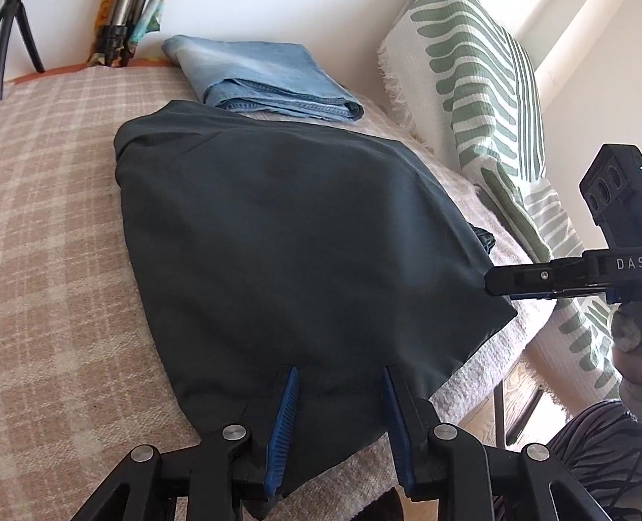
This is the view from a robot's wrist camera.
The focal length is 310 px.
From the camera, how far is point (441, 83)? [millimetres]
~538 millimetres
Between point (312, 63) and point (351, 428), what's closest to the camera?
point (351, 428)
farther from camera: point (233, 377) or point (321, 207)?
point (321, 207)
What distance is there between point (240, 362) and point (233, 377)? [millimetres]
~7 millimetres
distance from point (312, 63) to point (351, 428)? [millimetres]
~558 millimetres
